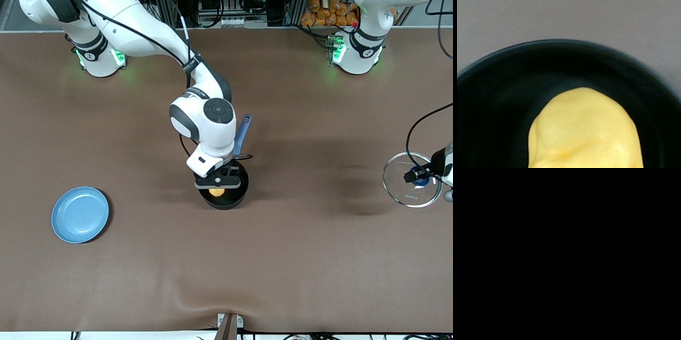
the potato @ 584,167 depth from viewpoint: 12.4 cm
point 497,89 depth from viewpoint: 24.1 cm
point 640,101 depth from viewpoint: 24.0 cm
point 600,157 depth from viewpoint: 12.5 cm
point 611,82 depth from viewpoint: 24.1 cm
